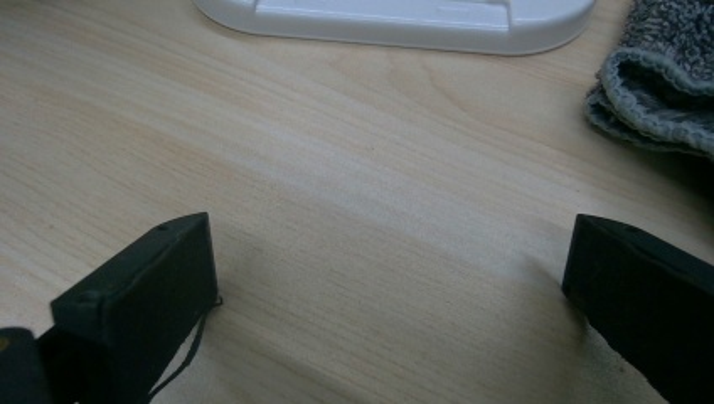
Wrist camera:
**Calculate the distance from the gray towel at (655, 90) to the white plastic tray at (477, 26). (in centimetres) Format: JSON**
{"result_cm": 5.9}

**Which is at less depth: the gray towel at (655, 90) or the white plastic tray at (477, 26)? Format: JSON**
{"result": "gray towel"}

